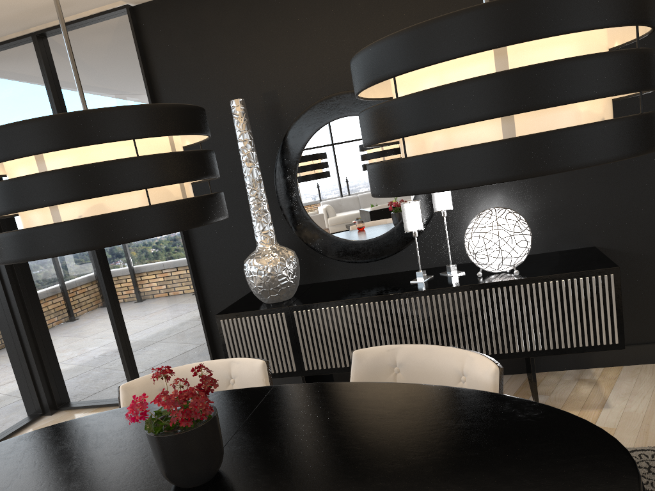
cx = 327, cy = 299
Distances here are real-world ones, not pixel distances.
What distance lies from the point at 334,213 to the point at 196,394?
7.99ft

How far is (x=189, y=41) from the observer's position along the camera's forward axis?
3.62m

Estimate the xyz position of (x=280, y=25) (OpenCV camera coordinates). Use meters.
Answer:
(-0.29, -1.68, 3.47)

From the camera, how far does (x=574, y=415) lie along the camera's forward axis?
56.8 inches

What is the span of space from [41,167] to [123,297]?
127 inches

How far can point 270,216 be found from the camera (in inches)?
134

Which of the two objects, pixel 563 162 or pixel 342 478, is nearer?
pixel 563 162

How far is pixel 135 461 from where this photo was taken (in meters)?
1.65

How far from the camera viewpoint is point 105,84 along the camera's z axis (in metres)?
3.83

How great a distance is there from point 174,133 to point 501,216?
2.17 meters

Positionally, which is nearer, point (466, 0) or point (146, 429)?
point (146, 429)

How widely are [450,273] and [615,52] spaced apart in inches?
98.9

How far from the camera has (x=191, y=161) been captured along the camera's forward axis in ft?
3.99

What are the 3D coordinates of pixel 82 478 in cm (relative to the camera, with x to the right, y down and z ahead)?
(-70, 51, 161)

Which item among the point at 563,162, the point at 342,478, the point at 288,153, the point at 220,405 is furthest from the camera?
the point at 288,153

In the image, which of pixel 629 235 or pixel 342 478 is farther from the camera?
pixel 629 235

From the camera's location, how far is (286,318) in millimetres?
3311

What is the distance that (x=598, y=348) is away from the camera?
2.93 m

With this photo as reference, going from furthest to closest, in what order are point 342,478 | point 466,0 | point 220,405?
point 466,0, point 220,405, point 342,478

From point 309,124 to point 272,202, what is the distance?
562 millimetres

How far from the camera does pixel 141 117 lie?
3.67 ft

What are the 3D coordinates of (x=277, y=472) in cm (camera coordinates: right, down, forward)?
(-13, 44, 144)

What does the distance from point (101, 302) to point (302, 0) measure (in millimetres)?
2560
